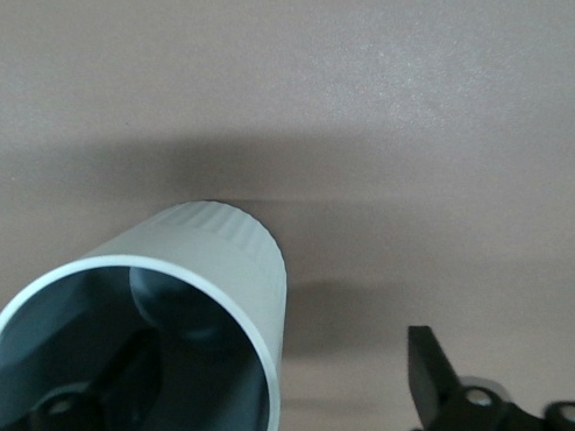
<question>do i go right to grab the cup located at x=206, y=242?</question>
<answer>nope</answer>
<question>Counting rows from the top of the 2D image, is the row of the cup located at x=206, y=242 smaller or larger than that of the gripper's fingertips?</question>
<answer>smaller</answer>
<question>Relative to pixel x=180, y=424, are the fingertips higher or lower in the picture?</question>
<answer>higher</answer>
